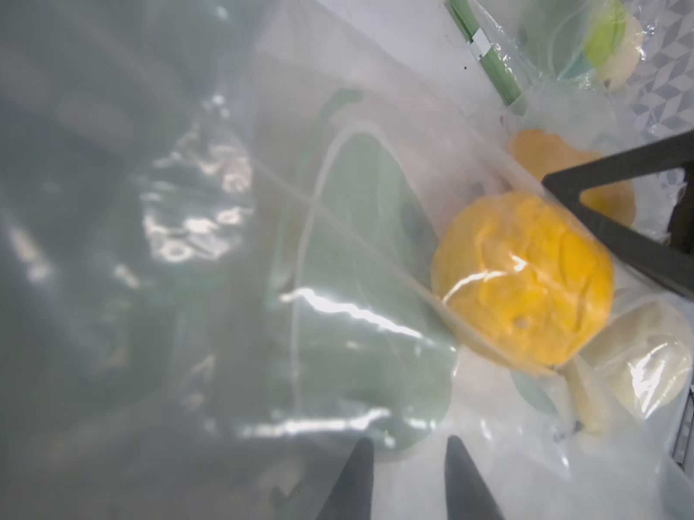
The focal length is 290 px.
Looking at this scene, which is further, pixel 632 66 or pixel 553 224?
pixel 632 66

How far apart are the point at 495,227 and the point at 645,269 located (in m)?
0.062

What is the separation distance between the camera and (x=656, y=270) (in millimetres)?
96

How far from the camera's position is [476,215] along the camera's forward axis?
11.3 centimetres

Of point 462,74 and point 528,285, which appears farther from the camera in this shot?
point 462,74

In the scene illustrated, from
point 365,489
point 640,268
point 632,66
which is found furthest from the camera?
point 632,66

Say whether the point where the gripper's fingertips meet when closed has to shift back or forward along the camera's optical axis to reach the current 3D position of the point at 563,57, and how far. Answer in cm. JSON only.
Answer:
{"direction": "forward", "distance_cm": 13.9}

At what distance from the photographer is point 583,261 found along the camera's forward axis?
0.349ft

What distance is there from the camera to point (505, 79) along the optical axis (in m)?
0.214

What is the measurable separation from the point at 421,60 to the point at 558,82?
0.155 m

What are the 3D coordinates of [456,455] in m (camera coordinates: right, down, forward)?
(0.030, 0.051, 0.076)

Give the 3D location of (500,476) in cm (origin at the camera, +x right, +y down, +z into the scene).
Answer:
(8.2, 10.8, 14.3)

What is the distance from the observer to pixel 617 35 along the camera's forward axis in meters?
0.233

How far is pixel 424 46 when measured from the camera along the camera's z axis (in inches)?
7.00

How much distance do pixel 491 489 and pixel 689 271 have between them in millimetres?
127

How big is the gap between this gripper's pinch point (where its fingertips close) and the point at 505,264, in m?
0.072

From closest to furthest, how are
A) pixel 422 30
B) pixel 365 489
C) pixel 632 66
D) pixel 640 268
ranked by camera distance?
pixel 365 489 → pixel 640 268 → pixel 422 30 → pixel 632 66

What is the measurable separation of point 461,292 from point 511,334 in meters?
0.025

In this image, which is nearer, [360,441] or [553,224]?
[360,441]

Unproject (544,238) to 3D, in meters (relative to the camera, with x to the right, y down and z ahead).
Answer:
(0.078, -0.008, 0.106)

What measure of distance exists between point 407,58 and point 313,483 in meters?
0.193

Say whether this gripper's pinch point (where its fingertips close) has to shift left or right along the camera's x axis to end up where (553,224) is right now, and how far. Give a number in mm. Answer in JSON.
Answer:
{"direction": "right", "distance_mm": 71}

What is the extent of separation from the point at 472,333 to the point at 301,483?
79 mm

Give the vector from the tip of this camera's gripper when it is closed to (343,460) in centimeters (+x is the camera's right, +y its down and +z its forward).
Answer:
(-1.3, 1.5, 1.2)

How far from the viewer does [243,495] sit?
0.294 feet

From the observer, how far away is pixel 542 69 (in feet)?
0.776

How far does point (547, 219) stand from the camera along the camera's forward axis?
10.9 cm
